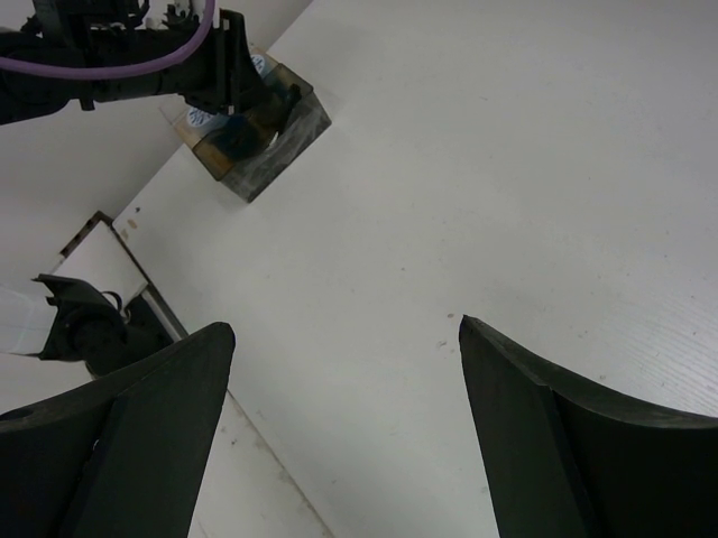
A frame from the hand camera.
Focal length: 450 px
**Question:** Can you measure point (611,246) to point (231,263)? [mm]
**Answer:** 409

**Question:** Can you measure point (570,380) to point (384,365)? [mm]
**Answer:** 326

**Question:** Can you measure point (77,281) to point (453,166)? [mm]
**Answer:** 410

